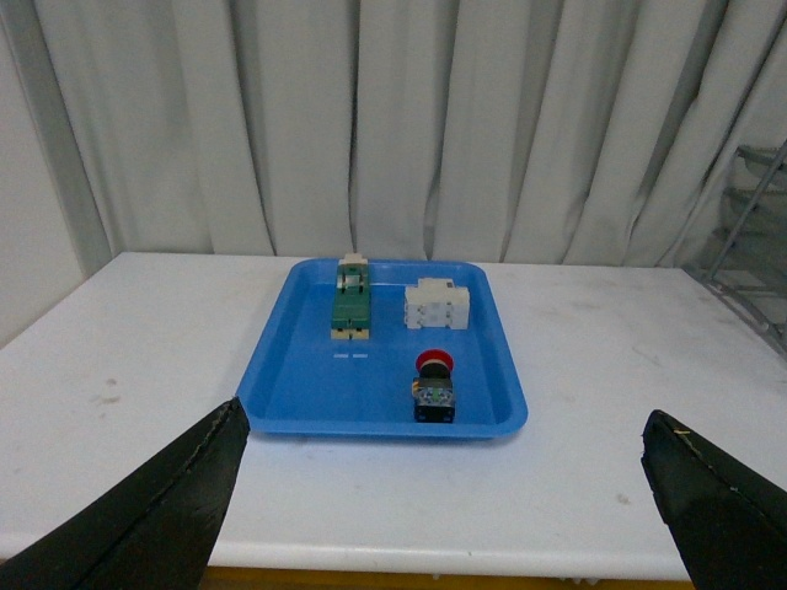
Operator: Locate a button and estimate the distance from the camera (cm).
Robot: (x=432, y=384), 45.5 cm
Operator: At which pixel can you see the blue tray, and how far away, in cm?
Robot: (x=309, y=386), 50.1 cm
